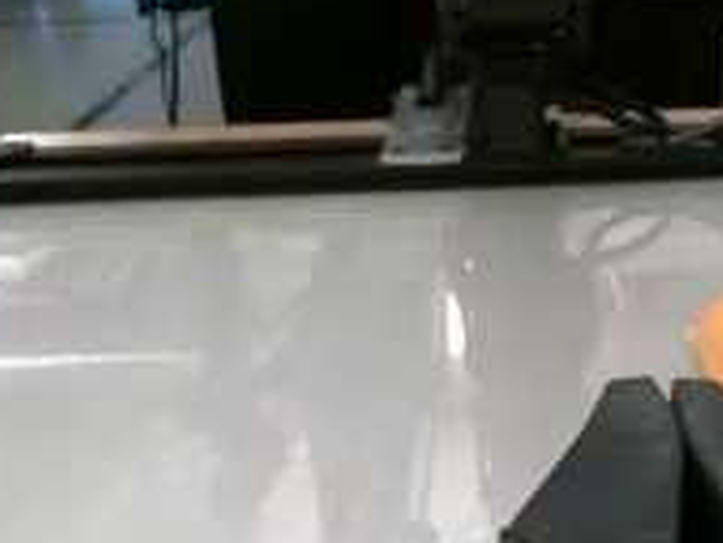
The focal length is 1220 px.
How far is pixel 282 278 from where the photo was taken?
27.47 inches

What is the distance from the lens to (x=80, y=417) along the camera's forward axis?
0.566 meters

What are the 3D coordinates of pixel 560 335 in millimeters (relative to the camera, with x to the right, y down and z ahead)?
(99, 31, 591)

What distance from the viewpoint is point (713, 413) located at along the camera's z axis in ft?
0.309

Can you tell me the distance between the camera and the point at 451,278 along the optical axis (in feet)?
2.206

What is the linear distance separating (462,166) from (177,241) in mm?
186

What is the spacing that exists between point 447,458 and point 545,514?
42.1 cm

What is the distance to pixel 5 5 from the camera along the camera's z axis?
224.83 inches

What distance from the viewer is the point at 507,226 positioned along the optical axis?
2.424 feet

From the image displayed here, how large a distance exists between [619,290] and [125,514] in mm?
282

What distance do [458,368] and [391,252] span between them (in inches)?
6.37

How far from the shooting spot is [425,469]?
49.0 cm

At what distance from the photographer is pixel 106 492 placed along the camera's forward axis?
50.0cm

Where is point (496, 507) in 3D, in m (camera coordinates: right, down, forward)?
(0.052, 0.089, 0.457)

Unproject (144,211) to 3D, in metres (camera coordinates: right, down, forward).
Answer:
(-0.138, -0.040, 0.829)

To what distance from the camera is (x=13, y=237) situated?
80.6cm
